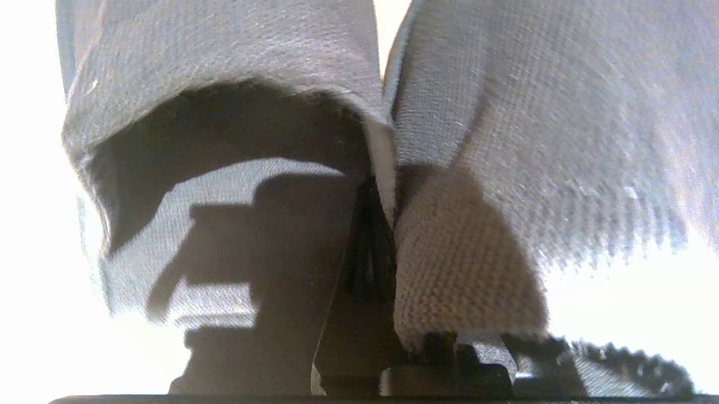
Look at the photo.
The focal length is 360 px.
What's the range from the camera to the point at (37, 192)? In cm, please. 12.7 cm
